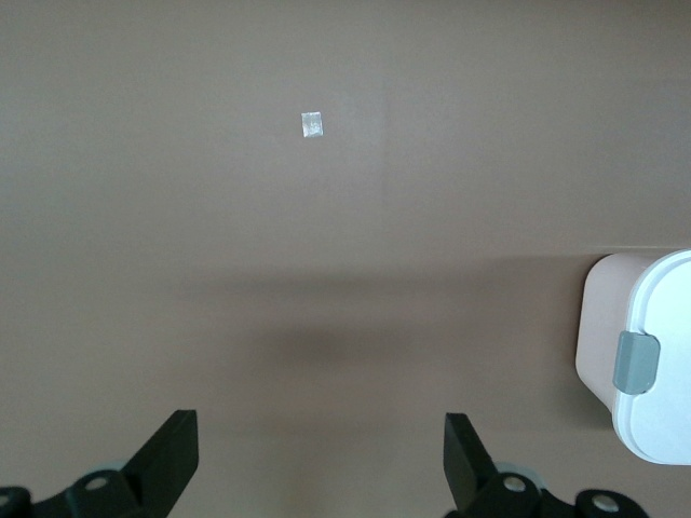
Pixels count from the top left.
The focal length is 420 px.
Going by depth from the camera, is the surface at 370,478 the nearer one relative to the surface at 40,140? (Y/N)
N
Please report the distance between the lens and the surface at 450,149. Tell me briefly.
The depth is 52.2 cm.
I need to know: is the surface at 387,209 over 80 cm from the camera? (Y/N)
N
